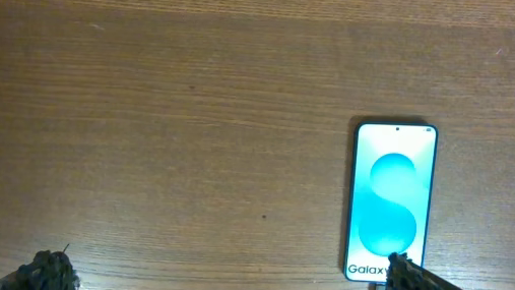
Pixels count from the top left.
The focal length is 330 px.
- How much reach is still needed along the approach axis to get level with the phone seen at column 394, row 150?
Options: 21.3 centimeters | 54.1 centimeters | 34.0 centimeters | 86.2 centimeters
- 21.3 centimeters
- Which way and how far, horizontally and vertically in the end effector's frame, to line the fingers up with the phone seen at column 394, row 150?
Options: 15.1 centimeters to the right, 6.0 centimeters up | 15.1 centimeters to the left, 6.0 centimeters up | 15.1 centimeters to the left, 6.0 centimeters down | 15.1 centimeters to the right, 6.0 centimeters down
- 15.1 centimeters to the right, 6.0 centimeters down
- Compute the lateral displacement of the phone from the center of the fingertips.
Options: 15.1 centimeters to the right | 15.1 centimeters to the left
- 15.1 centimeters to the right
